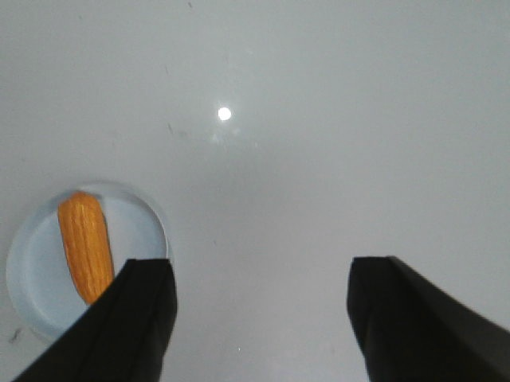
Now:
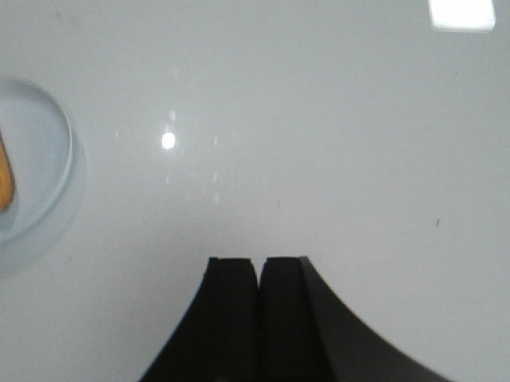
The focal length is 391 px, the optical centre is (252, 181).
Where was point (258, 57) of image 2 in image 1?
[344, 197]
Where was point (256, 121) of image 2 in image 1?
[329, 267]
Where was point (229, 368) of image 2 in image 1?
on the gripper
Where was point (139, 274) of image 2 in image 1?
out of view
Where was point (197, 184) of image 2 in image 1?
[266, 321]
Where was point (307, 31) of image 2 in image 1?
[397, 178]
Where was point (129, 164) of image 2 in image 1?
[211, 285]
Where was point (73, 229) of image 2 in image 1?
hidden
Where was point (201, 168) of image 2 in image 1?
[272, 305]
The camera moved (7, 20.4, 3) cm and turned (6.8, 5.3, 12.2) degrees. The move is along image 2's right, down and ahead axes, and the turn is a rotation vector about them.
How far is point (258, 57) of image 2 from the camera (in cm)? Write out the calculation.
In image 1: (344, 197)
Lens distortion: small
Corrected for the turn = (344, 197) rotated by (-6.8, -5.3, -12.2) degrees = (314, 227)
Disparity in y = 227 - 57 = 170 px
Pixels from centre = 227 - 181 = 46 px
Depth = (focal length * move down - pixels from centre * move ahead) / disparity = (391 * 20.4 - 46 * 3) / 170 = (7976.4 - 138) / 170 = 7838.4 / 170 = 46.1 cm
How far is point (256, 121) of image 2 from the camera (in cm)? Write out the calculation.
In image 1: (329, 267)
Lens distortion: small
Corrected for the turn = (329, 267) rotated by (-6.8, -5.3, -12.2) degrees = (316, 300)
Disparity in y = 300 - 121 = 179 px
Pixels from centre = 300 - 181 = 119 px
Depth = (focal length * move down - pixels from centre * move ahead) / disparity = (391 * 20.4 - 119 * 3) / 179 = (7976.4 - 357) / 179 = 7619.4 / 179 = 42.6 cm
